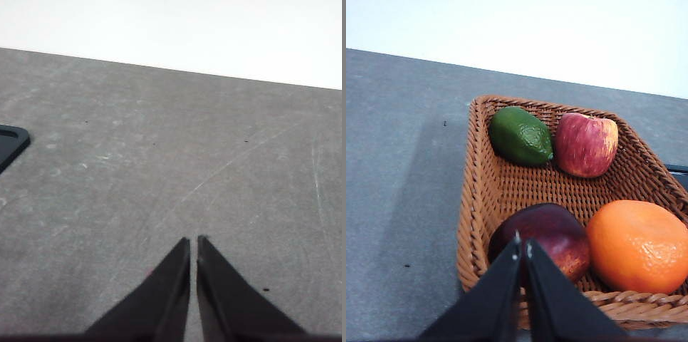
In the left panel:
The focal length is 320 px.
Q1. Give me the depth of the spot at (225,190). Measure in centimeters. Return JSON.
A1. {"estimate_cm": 35.1}

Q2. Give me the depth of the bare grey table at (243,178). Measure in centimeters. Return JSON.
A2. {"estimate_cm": 37.2}

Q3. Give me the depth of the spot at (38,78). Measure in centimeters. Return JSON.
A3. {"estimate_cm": 58.1}

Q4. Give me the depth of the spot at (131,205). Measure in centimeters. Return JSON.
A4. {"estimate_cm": 32.1}

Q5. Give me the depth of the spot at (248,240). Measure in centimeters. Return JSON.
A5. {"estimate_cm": 29.0}

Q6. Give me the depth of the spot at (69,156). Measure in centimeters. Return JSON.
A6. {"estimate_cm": 38.4}

